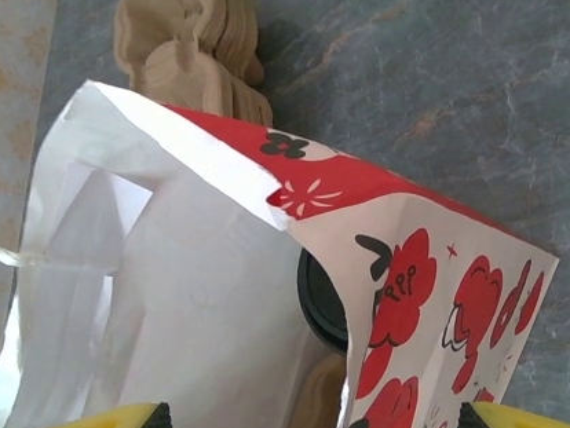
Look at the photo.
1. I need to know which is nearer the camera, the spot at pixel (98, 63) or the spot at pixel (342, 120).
the spot at pixel (342, 120)
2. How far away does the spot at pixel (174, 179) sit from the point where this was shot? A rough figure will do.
roughly 23 cm
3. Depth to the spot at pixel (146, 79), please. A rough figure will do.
roughly 42 cm
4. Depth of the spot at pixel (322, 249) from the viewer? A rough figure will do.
roughly 12 cm
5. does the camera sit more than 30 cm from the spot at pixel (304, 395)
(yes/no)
yes
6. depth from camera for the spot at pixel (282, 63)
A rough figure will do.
roughly 48 cm
